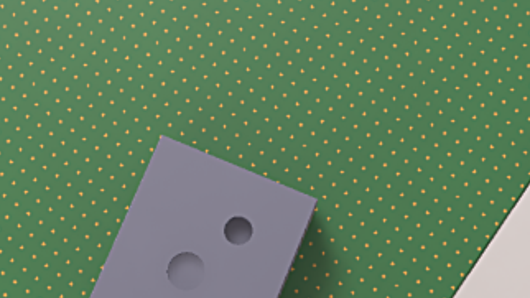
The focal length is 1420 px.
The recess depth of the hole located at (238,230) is 0.009 m.
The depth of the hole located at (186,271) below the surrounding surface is 0.004 m.
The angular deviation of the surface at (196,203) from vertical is 90 deg.
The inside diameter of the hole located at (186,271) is 0.025 m.
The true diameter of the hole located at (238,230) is 0.019 m.
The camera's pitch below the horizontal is 80 deg.
